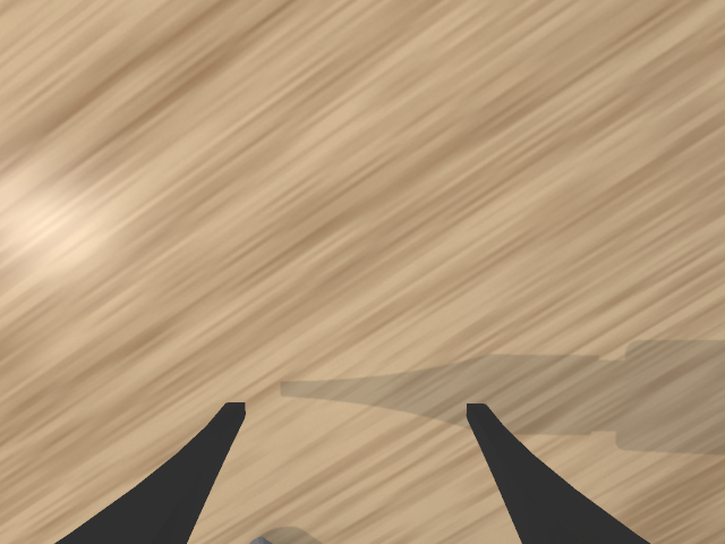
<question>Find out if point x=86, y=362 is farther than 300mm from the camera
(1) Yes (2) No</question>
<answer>2</answer>
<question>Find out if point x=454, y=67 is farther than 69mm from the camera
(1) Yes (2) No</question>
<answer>1</answer>
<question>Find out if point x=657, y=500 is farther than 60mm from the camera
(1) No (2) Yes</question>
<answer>2</answer>
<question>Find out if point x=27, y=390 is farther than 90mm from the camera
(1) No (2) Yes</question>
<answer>2</answer>
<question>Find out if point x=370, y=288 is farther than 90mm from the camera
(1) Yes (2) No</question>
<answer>1</answer>
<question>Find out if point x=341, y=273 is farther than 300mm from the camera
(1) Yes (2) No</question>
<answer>2</answer>
